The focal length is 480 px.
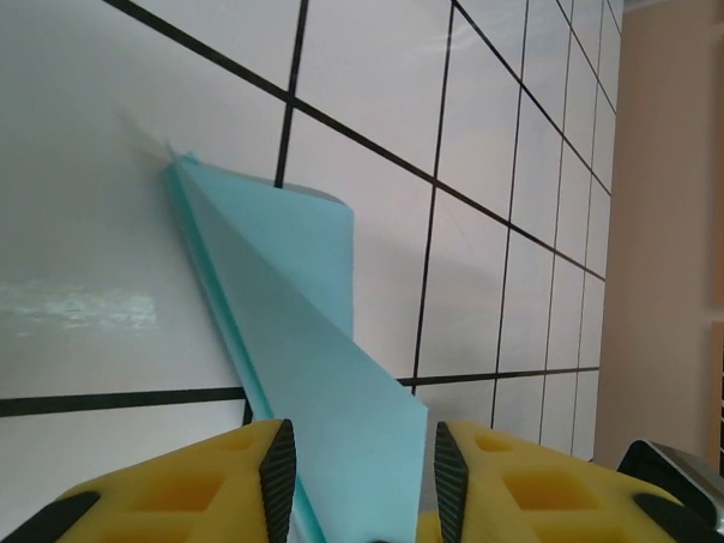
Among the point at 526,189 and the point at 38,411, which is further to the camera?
the point at 526,189

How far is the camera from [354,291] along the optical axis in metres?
0.194

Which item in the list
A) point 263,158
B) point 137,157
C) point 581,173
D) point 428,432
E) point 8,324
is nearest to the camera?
point 8,324

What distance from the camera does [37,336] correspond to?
0.107 metres

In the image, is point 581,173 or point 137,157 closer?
point 137,157

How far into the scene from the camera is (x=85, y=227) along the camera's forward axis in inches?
4.49

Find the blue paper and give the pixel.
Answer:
(302, 339)

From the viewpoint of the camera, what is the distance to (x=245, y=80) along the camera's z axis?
14.9 cm

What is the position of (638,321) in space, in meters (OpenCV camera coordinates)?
(0.329, 0.060, 0.563)

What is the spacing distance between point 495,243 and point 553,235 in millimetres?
119

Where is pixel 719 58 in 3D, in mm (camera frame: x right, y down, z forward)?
(422, -252, 556)

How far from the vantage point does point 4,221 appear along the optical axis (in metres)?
0.101

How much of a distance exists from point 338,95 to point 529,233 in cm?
21.7

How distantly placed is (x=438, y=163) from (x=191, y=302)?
15.4cm

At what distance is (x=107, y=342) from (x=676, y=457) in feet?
0.614

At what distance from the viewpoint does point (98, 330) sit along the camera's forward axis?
11.7cm

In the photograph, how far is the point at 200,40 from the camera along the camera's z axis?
0.136 meters

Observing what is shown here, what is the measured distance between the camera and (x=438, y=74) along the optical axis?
242 millimetres
